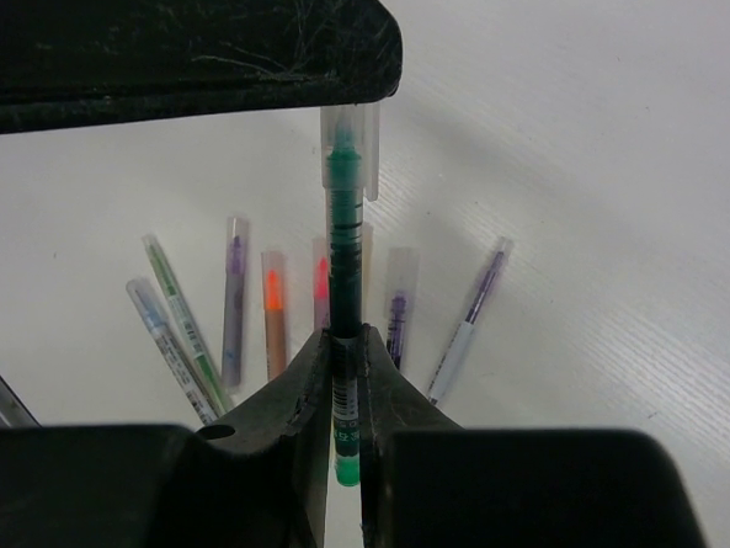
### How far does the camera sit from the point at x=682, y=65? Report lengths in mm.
262 mm from the camera.

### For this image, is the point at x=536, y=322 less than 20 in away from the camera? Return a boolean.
true

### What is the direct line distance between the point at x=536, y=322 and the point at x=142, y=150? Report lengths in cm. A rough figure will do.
The distance is about 30 cm.

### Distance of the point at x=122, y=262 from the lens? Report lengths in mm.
Around 358 mm.

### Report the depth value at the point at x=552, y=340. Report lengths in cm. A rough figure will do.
27 cm.

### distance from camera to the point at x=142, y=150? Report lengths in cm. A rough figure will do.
Somewhere near 36 cm.

